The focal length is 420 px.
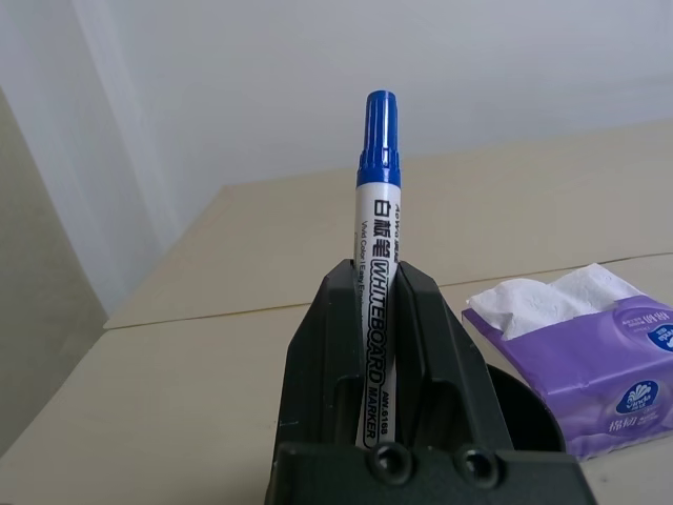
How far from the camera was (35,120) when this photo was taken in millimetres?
771

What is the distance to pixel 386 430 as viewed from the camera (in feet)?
0.366

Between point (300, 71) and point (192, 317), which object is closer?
point (192, 317)

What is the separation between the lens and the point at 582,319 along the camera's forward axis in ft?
0.792

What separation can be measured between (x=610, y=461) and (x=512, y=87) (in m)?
0.777

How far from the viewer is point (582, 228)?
0.477 metres

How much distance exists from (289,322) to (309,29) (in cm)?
62.8

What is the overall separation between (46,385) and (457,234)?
33.32 inches

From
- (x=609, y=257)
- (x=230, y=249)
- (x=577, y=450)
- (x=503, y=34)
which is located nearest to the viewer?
(x=577, y=450)

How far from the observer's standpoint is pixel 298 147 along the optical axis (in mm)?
894

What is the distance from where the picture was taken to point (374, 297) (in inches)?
4.59

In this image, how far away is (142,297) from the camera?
0.517 metres

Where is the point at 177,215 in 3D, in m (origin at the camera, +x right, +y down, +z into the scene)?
(-0.369, -0.097, 0.972)

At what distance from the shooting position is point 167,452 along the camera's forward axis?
0.958ft

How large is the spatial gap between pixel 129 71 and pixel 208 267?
0.535m

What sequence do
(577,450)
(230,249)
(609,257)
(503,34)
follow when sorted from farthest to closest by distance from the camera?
1. (503,34)
2. (230,249)
3. (609,257)
4. (577,450)

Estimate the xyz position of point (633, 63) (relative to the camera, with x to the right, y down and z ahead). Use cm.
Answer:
(58.7, -37.8, 80.1)

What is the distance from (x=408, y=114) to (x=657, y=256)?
1.859 feet

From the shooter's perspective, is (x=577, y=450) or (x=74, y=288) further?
(x=74, y=288)

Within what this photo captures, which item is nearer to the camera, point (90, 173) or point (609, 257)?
point (609, 257)

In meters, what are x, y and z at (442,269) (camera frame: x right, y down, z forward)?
(0.117, 0.015, 0.450)

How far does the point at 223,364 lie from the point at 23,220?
66.1 centimetres

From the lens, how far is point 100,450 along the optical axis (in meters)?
0.303
